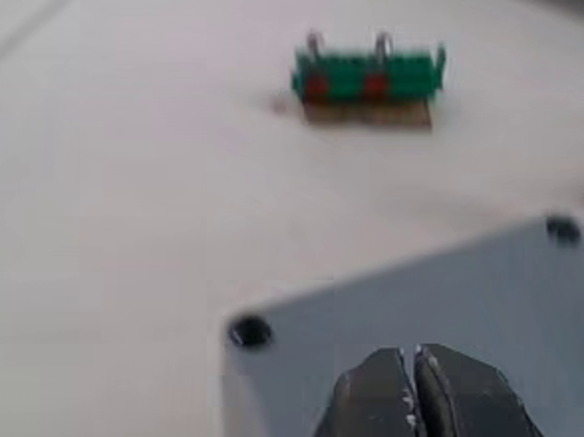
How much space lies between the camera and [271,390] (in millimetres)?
127

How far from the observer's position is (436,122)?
0.263 metres

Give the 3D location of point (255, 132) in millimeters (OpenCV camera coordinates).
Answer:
(-11, -27, 252)

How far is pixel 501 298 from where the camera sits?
141 millimetres

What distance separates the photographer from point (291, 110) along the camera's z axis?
0.853 feet

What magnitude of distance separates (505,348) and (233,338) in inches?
1.91

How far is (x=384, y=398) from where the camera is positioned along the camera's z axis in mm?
75

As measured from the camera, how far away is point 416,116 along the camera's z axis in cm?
25.1

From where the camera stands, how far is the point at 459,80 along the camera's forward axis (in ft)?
0.915

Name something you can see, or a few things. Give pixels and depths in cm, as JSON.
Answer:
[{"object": "lid", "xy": [553, 350], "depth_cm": 13.8}]

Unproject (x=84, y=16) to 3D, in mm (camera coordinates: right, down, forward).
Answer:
(-72, -69, 284)

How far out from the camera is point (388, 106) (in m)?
0.251

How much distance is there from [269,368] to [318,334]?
0.034 ft
